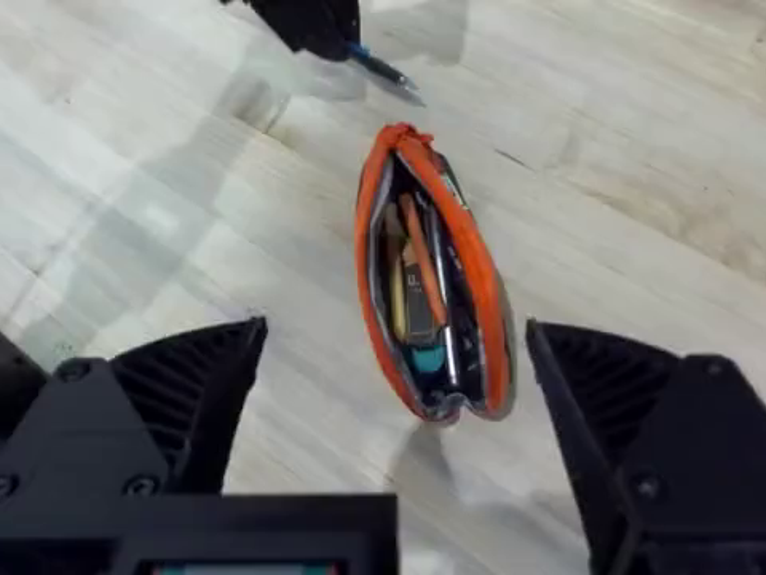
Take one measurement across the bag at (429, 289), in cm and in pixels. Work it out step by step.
Real span ≈ 20.8 cm
Edges: (382, 130), (464, 405)
Apparent span = √((464 − 382)² + (405 − 130)²) = 287 px
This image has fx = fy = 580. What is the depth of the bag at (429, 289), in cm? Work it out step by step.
Distance = focal length × real span ÷ apparent span = 580 × 20.8 ÷ 287 = 42.0 cm
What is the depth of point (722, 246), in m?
0.45
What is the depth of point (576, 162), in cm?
48.6
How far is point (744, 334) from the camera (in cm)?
42.6
